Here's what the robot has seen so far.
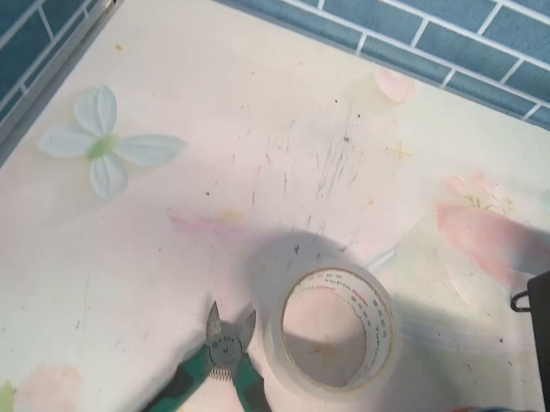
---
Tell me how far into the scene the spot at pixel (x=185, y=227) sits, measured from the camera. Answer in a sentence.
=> I'd say 29.9 cm.
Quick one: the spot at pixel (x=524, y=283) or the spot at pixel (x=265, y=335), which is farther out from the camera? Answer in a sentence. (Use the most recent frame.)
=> The spot at pixel (x=524, y=283) is the farther one.
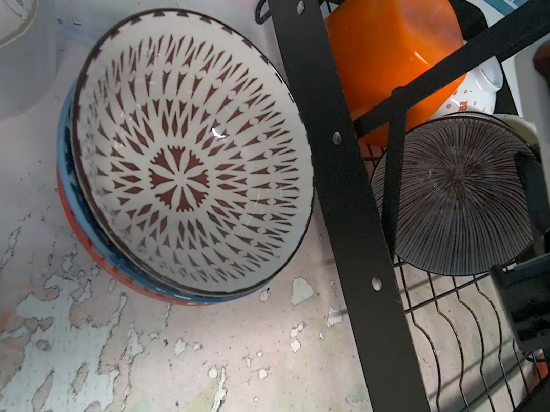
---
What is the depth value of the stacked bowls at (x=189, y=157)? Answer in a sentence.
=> I'd say 19.7 cm.
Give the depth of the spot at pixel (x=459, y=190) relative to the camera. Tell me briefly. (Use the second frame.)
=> Somewhere near 26.8 cm.
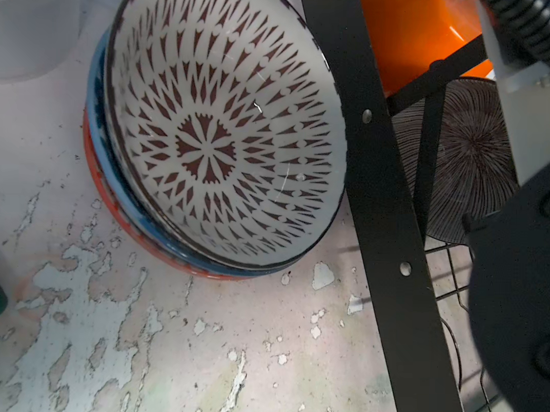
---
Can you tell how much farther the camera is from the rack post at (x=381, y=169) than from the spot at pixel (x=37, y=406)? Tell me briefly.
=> Around 6.5 cm, I think.
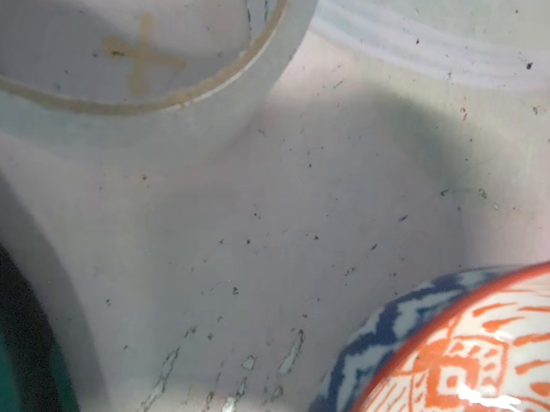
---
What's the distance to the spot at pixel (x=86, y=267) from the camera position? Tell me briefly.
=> About 11.0 cm from the camera.
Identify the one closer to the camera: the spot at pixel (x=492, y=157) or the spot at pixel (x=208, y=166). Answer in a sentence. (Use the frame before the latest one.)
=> That's the spot at pixel (x=208, y=166).
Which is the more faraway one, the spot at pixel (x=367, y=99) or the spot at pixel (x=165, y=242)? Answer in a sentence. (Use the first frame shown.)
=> The spot at pixel (x=367, y=99) is deeper.
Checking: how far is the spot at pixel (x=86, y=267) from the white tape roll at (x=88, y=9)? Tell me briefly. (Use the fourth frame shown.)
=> Around 7.3 cm.
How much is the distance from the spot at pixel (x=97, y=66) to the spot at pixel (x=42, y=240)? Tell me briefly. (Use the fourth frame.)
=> Best guess: 5.2 cm.
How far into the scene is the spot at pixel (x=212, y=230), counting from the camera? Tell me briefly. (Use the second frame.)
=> 19.3 cm, roughly.
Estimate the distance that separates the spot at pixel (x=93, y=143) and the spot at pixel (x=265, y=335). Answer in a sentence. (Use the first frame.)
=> It comes to 22.1 cm.
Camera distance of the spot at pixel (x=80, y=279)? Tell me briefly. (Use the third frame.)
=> Close to 17.6 cm.
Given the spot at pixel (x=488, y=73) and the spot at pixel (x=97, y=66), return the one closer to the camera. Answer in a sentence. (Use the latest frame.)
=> That's the spot at pixel (x=97, y=66).
